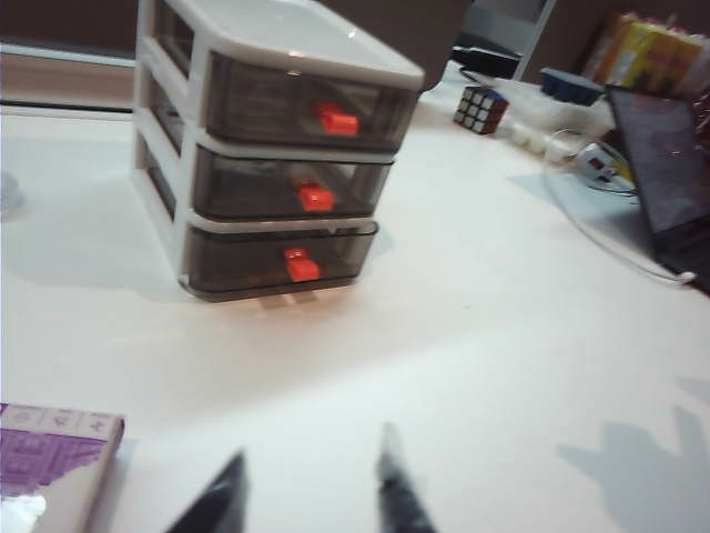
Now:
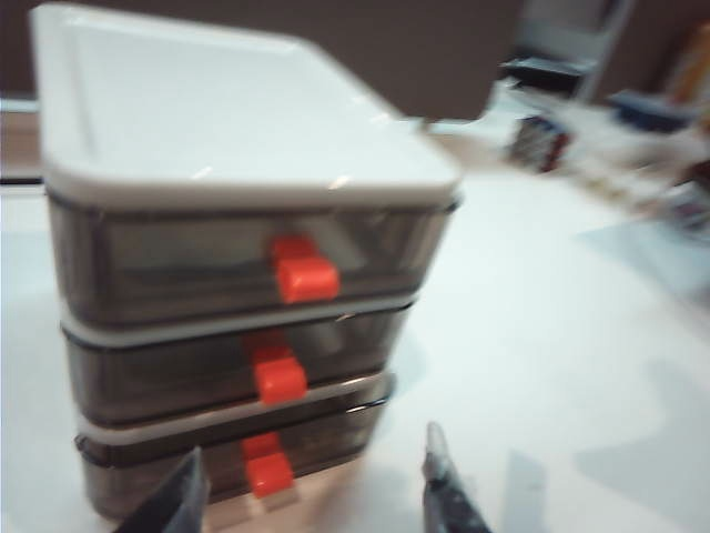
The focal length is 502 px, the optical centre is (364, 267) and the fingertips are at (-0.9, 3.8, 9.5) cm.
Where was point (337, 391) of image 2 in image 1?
[344, 224]
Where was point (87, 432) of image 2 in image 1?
[196, 223]
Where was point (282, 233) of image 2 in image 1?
[321, 98]
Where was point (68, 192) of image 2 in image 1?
[220, 48]
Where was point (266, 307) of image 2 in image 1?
[310, 146]
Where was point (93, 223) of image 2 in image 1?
[228, 68]
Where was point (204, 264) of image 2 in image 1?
[280, 108]
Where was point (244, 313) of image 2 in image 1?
[298, 149]
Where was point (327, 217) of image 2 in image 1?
[348, 90]
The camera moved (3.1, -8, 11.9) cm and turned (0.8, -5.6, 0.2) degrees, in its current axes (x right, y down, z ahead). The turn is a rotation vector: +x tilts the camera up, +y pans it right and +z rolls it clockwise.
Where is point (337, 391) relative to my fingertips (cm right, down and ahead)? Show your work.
In image 1: (344, 224)
Lens distortion: small
Without the rotation = (344, 224) rotated by (-0.8, 5.6, -0.2) degrees = (393, 231)
Parallax in y = 231 - 391 = -160 px
Pixels from centre = 231 - 267 = -36 px
Depth = (focal length × move down - pixels from centre × move ahead) / parallax = (502 × (-8) - (-36) × 11.9) / (-160) = (-4016 - (-428.4)) / (-160) = -3587.6 / (-160) = 22.4 cm
Right of the camera = (x - centre x) × depth / focal length = (337 - 364) × 22.4 / 502 = -1.2 cm
Down from the camera = (y - centre y) × depth / focal length = (391 - 267) × 22.4 / 502 = 5.5 cm
From the fingertips = (right, down, depth) - fingertips = (-1.2, 5.5, 22.4) - (-0.9, 3.8, 9.5) = (-0.3, 1.7, 12.9) cm
Between the fingers? no
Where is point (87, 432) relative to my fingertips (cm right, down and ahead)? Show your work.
In image 1: (196, 223)
Lens distortion: small
Without the rotation = (196, 223) rotated by (-0.8, 5.6, -0.2) degrees = (249, 232)
Parallax in y = 232 - 432 = -200 px
Pixels from centre = 232 - 267 = -35 px
Depth = (focal length × move down - pixels from centre × move ahead) / parallax = (502 × (-8) - (-35) × 11.9) / (-200) = (-4016 - (-416.5)) / (-200) = -3599.5 / (-200) = 18.0 cm
Right of the camera = (x - centre x) × depth / focal length = (87 - 364) × 18.0 / 502 = -9.9 cm
Down from the camera = (y - centre y) × depth / focal length = (432 - 267) × 18.0 / 502 = 5.9 cm
From the fingertips = (right, down, depth) - fingertips = (-9.9, 5.9, 18.0) - (-0.9, 3.8, 9.5) = (-9.0, 2.1, 8.5) cm
Between the fingers? no
